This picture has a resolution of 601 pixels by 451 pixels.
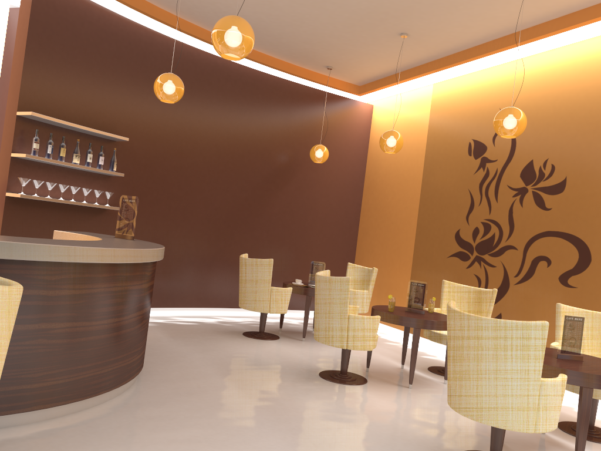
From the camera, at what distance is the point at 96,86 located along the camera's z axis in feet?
20.8

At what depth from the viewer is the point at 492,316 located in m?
6.44

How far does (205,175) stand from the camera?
25.0ft

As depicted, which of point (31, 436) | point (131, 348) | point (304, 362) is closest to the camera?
point (31, 436)

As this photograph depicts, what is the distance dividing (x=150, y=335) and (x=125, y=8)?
158 inches

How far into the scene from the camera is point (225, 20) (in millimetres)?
3485

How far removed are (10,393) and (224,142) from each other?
207 inches

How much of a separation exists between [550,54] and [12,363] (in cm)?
625

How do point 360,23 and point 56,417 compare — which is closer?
point 56,417

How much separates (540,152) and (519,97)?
2.73 ft

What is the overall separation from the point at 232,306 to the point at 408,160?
358 cm

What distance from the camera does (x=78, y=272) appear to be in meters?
3.30

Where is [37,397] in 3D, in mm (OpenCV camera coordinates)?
(-1591, 1043, 3152)

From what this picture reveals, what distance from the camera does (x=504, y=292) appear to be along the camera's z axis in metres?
6.32

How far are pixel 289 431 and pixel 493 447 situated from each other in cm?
133

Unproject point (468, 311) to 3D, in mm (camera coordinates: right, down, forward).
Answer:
(1980, 1016, 6149)

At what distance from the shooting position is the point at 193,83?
738 centimetres

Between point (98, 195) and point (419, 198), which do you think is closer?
point (98, 195)

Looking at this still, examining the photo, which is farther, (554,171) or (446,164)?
(446,164)

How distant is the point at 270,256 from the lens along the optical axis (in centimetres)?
836

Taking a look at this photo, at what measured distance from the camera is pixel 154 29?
7.06 metres

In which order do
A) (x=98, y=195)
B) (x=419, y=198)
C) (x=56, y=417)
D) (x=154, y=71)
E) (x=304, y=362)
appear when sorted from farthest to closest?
(x=419, y=198) > (x=154, y=71) > (x=98, y=195) > (x=304, y=362) > (x=56, y=417)

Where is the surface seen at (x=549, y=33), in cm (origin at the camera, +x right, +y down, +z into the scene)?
(272, -209, 569)
